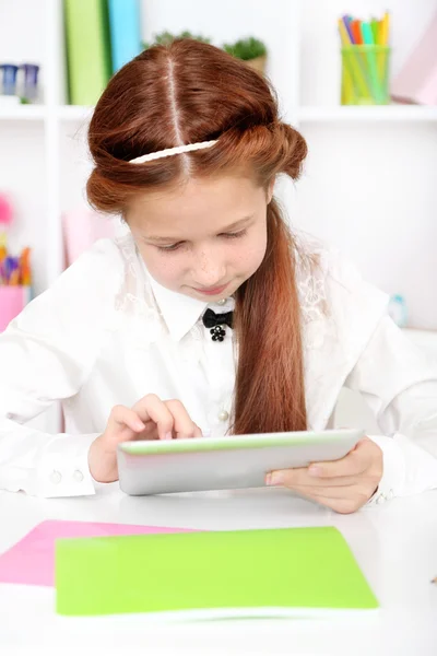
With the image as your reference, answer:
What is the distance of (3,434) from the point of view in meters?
1.29

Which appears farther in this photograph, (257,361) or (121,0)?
(121,0)

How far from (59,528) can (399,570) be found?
375 millimetres

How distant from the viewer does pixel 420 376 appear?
4.66 ft

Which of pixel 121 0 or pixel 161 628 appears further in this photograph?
pixel 121 0

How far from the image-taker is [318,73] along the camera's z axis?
8.54ft

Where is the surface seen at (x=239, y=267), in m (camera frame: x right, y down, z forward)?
(0.03, -0.08, 1.25)

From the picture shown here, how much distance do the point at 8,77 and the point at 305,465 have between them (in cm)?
181

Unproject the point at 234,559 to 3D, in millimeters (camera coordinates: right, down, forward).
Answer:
(16, 227, 885)

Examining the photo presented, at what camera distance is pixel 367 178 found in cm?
263

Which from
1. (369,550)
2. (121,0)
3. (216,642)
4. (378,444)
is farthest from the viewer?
(121,0)

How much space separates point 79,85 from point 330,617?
6.39ft

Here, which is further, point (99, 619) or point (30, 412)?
point (30, 412)

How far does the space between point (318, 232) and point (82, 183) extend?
0.70 m

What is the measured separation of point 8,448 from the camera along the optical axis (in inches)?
49.7

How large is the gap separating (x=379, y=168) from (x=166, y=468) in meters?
1.82

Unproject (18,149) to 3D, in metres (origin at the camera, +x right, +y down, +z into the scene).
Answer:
(-0.60, -0.54, 2.71)

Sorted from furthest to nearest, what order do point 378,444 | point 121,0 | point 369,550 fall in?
1. point 121,0
2. point 378,444
3. point 369,550

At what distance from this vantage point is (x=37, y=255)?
2.74 meters

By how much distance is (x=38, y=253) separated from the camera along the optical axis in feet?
9.01

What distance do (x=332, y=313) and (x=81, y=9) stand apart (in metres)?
1.30

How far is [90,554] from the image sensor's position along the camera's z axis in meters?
0.90

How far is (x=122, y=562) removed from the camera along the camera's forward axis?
87 centimetres
